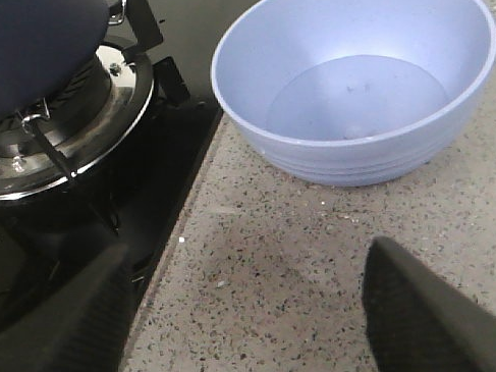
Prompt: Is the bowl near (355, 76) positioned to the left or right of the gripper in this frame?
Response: right

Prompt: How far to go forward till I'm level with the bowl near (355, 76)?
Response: 22.4cm

